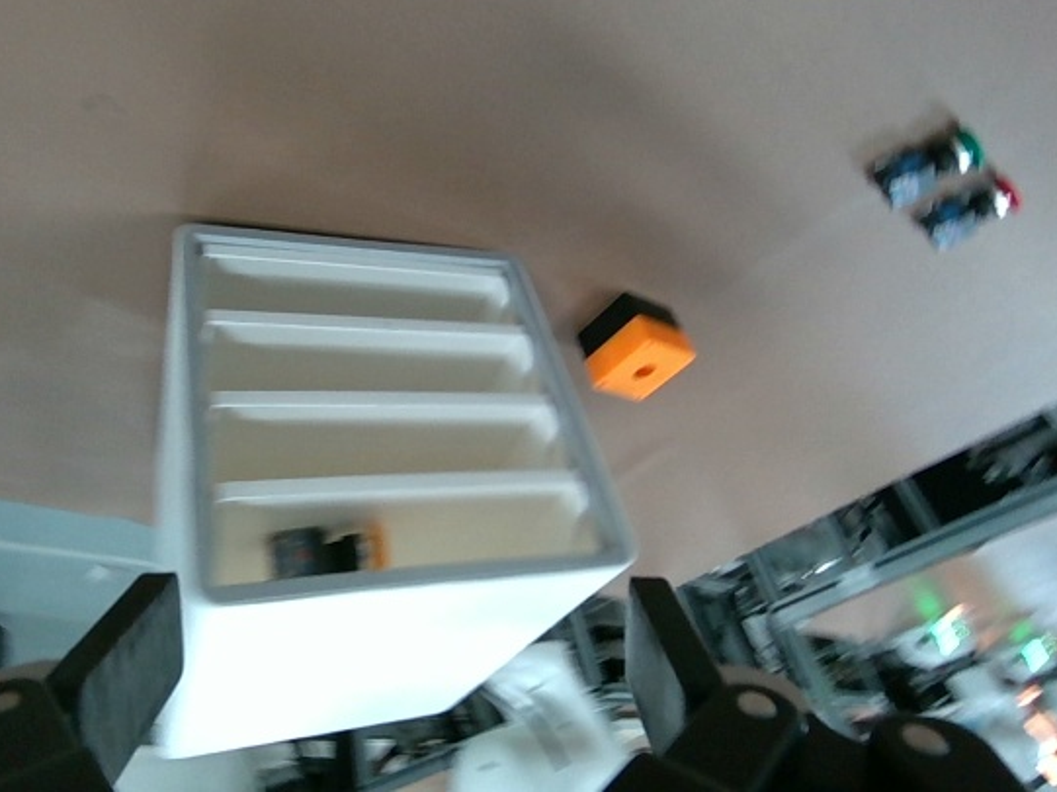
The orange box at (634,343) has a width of one hundred four millimetres.
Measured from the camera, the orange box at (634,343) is seven hundred eighteen millimetres away.
